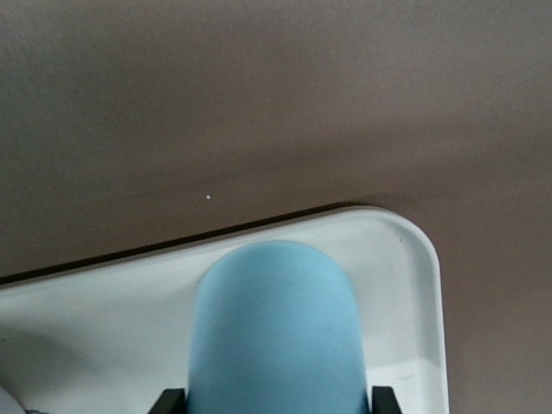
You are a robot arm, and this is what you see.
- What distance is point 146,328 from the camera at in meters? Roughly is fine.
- It's 0.20 m away.
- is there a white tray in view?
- Yes, there is.
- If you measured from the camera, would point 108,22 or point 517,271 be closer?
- That's point 108,22.
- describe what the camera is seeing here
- A light blue object with a rounded top sits in front of a white tray with rounded corners, on a plain brownish surface, with dark gripper parts at the bottom edge.
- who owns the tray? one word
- Unknown
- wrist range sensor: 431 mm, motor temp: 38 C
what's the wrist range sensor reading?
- The wrist range sensor reads 431 mm.
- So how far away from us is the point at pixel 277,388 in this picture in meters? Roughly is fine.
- That's 0.13 m.
